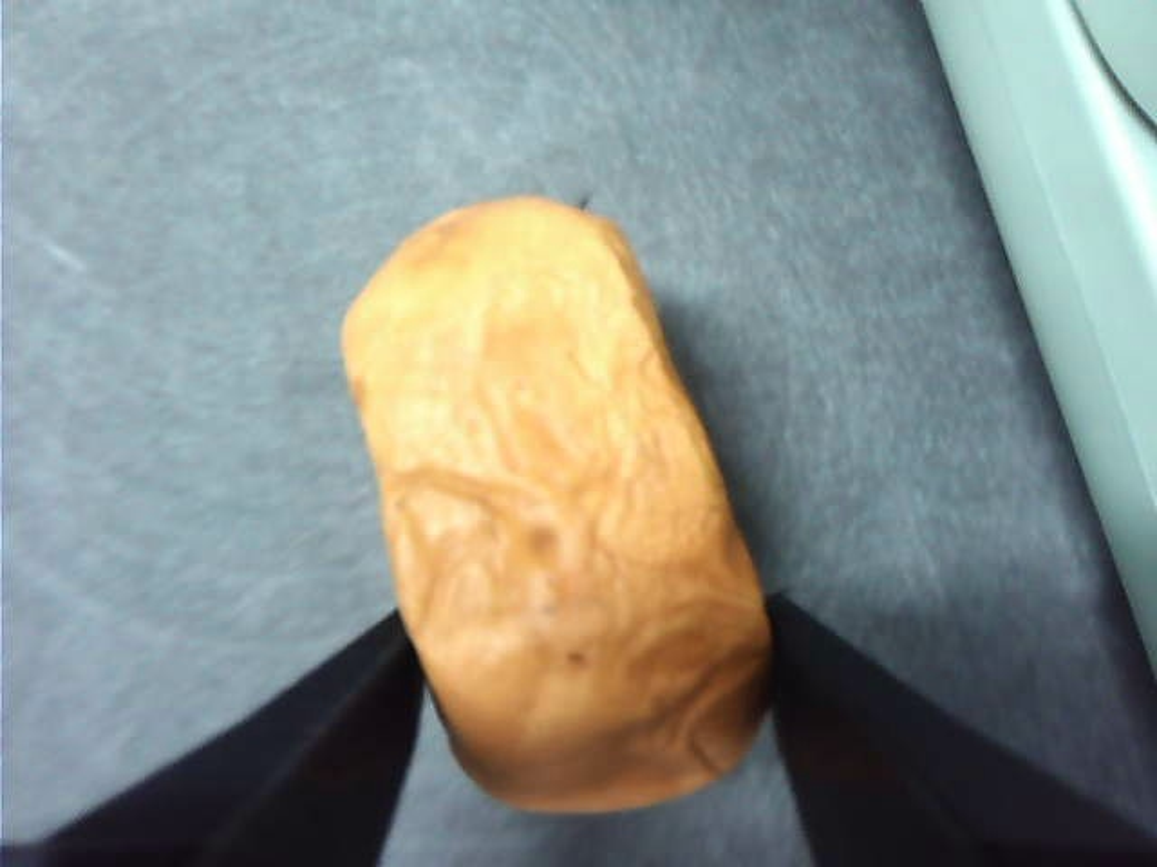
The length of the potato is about 8.4cm.
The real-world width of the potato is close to 4.3cm.
